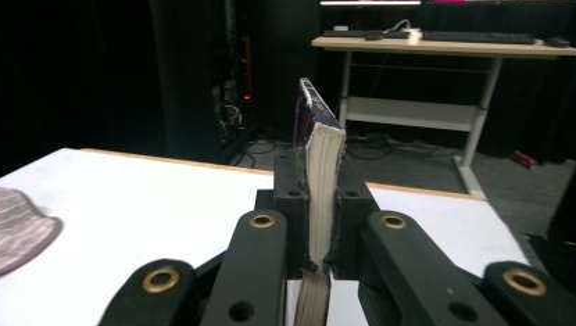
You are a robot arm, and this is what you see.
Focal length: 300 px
Where in the image can you see the book? (322, 160)
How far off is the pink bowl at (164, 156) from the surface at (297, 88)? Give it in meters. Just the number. no pink bowl visible
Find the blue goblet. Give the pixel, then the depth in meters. blue goblet not visible
